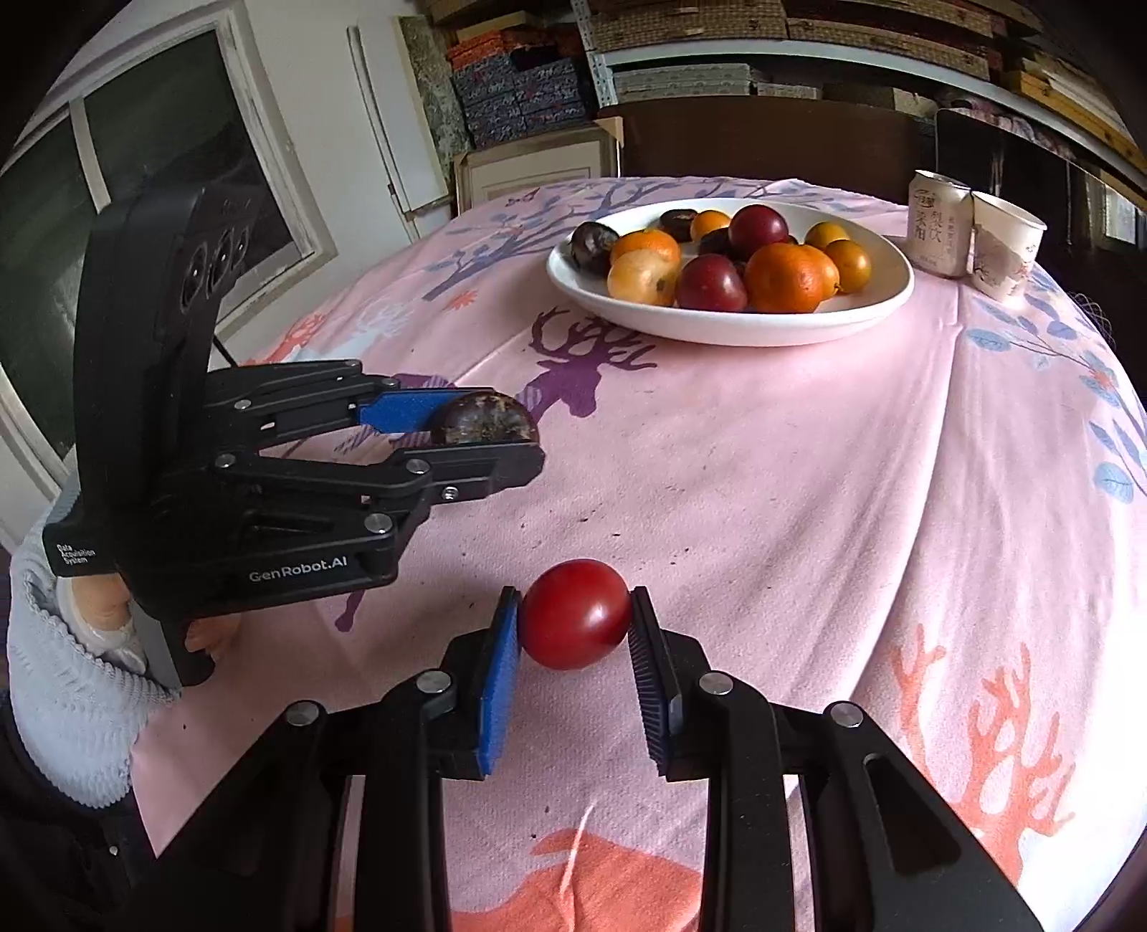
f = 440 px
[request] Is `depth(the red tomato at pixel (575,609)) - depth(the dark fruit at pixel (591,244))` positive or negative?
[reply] Negative
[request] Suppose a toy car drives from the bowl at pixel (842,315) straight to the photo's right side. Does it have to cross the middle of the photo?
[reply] No
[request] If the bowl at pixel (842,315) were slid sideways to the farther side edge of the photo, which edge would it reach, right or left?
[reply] Left
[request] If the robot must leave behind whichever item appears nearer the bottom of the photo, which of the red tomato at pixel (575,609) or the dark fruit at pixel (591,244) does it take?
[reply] The dark fruit
